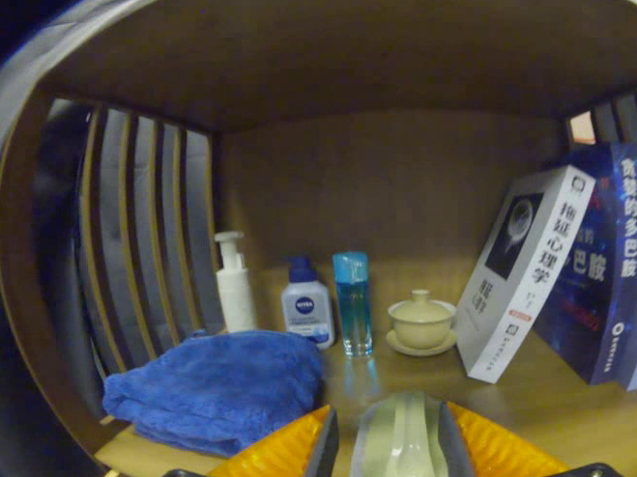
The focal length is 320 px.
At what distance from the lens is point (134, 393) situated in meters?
0.195

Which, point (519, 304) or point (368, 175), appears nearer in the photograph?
point (519, 304)

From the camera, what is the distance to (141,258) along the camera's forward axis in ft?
0.996

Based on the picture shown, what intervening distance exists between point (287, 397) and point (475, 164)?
15.54 inches

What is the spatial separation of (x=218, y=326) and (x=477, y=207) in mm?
413

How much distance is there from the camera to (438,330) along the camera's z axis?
30.6 centimetres

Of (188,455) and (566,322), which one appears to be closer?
(188,455)

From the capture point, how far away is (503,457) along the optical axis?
6.5cm

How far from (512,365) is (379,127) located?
1.272ft

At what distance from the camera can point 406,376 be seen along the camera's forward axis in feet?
0.939

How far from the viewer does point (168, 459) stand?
0.174 meters

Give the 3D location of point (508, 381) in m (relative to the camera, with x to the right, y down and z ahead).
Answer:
(0.180, 0.156, 0.234)

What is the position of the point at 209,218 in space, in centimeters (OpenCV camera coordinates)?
(-16.3, -3.8, 45.2)

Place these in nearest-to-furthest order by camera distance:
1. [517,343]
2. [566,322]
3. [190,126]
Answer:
[517,343]
[566,322]
[190,126]

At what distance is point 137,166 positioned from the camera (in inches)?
11.85

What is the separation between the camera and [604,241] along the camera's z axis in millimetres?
192

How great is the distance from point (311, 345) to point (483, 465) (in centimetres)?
24.4

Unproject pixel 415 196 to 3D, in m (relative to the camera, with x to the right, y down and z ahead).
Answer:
(0.128, -0.068, 0.414)

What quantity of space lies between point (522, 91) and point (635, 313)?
0.312 meters

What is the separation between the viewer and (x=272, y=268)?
0.466 m

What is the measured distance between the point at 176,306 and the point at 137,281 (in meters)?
0.077

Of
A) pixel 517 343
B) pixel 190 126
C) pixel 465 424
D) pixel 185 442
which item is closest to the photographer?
pixel 465 424

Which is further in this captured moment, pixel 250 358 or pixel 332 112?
pixel 332 112
